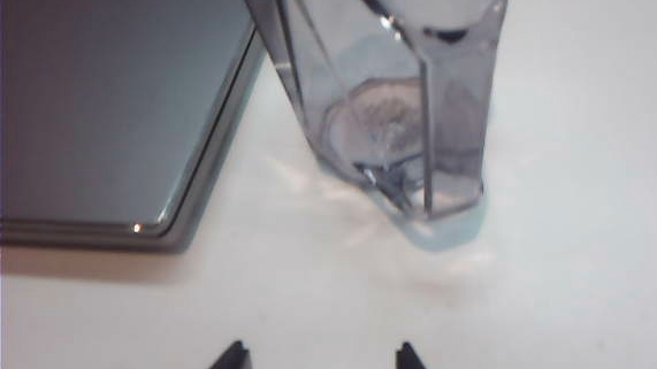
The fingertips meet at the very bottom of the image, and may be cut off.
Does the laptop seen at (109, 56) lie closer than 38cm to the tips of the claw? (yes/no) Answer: yes
